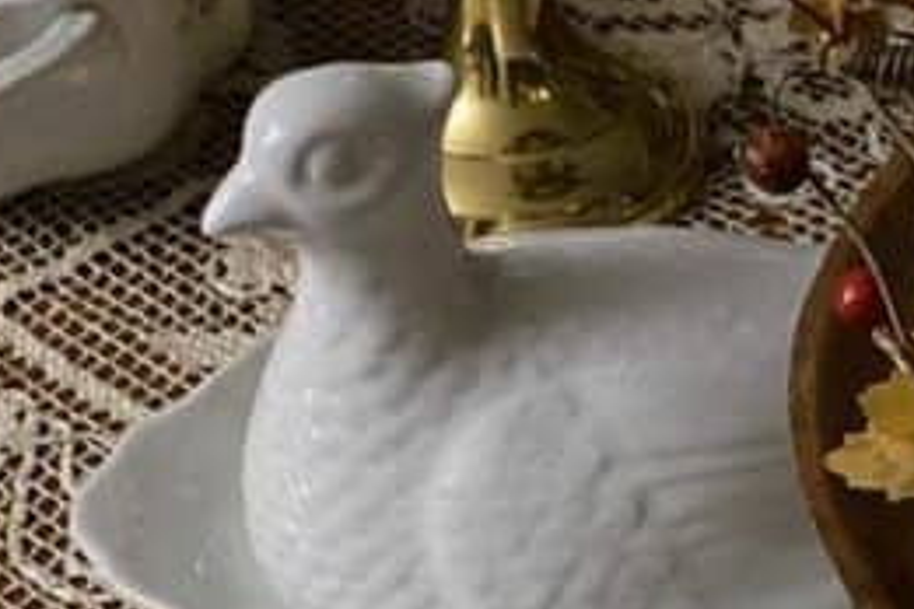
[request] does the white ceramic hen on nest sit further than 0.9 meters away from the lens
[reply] no
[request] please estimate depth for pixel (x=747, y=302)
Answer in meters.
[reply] 0.719
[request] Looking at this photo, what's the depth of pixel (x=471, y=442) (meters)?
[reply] 0.706
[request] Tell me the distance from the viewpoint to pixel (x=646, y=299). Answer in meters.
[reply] 0.717
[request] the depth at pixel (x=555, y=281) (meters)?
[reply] 0.718
